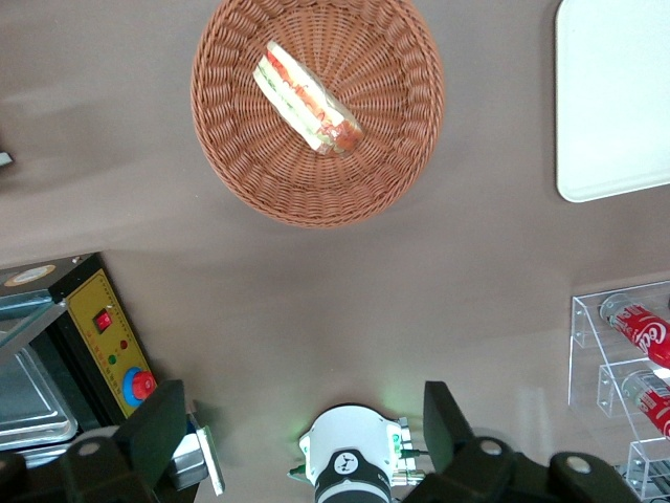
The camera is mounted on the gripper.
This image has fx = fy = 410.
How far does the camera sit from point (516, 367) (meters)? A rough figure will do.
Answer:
0.70 m
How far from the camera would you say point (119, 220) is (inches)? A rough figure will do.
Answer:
23 in
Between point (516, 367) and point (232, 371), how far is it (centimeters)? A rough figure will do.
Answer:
49 cm
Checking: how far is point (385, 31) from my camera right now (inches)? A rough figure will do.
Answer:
19 in
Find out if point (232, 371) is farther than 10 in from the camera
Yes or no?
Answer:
Yes
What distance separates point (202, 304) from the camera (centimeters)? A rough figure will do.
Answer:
65 cm
